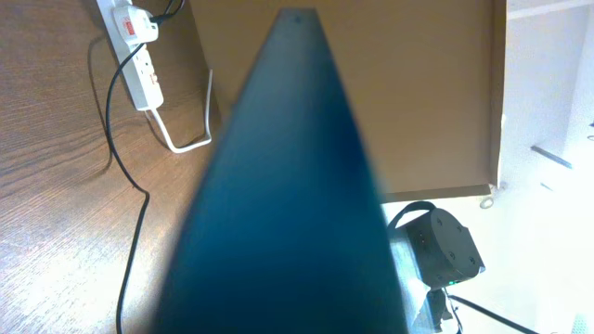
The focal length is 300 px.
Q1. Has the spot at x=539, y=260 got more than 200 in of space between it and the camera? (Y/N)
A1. N

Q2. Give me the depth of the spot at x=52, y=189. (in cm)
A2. Looks like 31.9 cm.

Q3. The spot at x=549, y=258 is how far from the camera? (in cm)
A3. About 264.7 cm.

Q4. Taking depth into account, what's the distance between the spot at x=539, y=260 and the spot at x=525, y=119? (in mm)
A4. Straight line: 1323 mm.

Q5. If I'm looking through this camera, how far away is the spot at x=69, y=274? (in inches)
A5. Roughly 12.7 in.

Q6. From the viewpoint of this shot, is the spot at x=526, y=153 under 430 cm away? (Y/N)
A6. Y

